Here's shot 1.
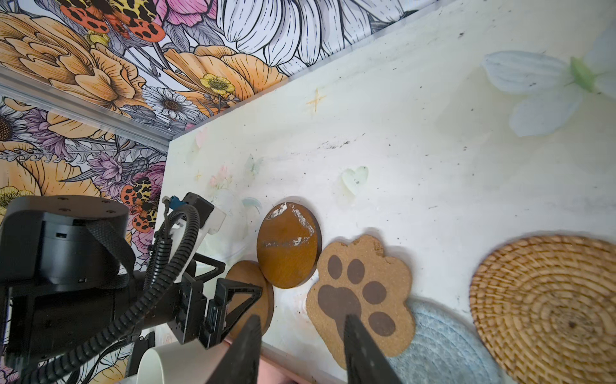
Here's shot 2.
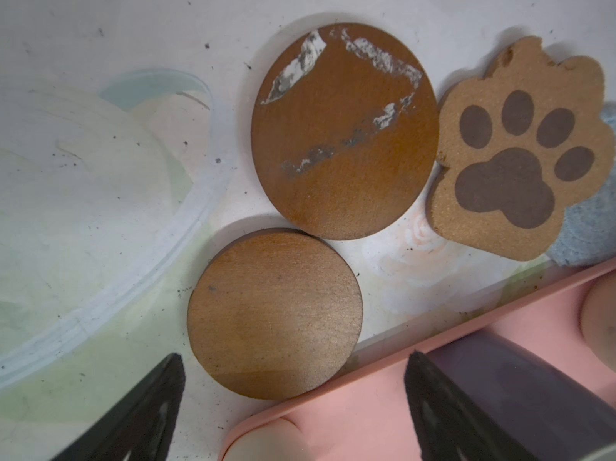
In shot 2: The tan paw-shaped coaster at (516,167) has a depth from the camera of 17 cm.
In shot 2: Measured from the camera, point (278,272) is 16 cm away.
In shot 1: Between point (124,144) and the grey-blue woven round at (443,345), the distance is 79 cm.
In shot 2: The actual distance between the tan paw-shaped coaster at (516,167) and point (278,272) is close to 17 cm.
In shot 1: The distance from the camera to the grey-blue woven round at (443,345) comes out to 18 cm.
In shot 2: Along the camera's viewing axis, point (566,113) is 17 cm out.
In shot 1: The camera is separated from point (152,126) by 62 cm.
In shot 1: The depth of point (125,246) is 21 cm.
